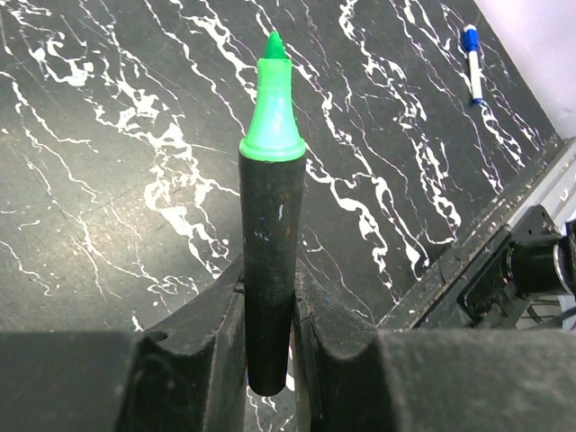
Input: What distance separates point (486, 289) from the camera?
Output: Depth: 0.428 metres.
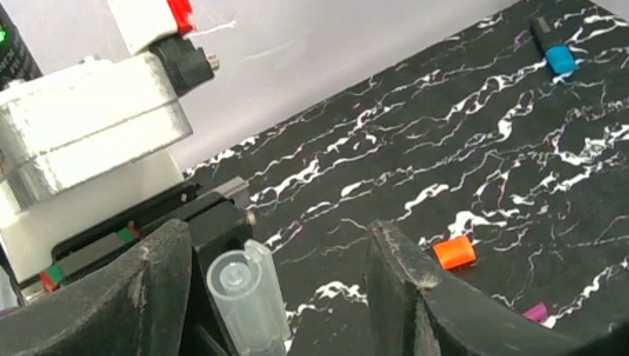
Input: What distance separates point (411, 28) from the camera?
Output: Depth: 0.793 metres.
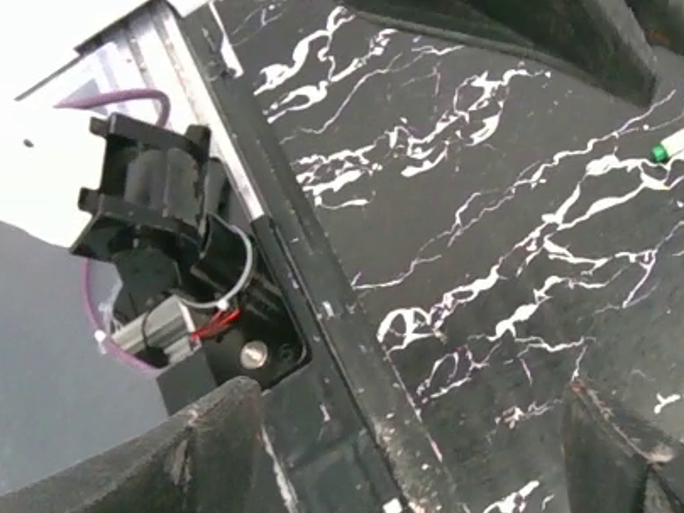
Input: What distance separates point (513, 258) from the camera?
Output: Depth: 0.466 metres.
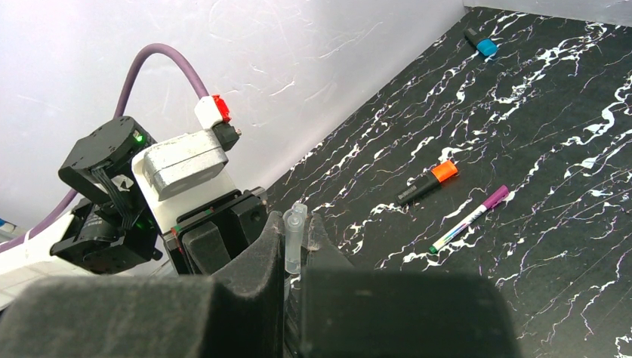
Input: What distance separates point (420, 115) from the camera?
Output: Depth: 0.640 metres.
